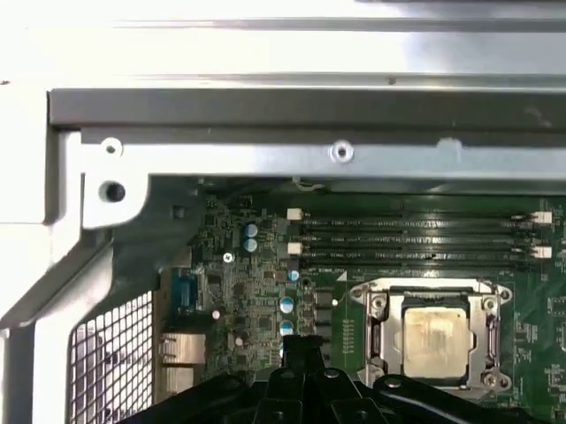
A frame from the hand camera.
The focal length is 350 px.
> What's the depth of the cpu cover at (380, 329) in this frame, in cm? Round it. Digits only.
22
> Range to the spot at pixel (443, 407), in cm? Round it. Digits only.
10
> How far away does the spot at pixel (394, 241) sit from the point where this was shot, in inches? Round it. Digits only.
9
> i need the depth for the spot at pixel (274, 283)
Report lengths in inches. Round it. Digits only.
9
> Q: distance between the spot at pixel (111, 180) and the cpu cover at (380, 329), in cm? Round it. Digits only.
19
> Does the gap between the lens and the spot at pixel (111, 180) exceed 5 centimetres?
yes
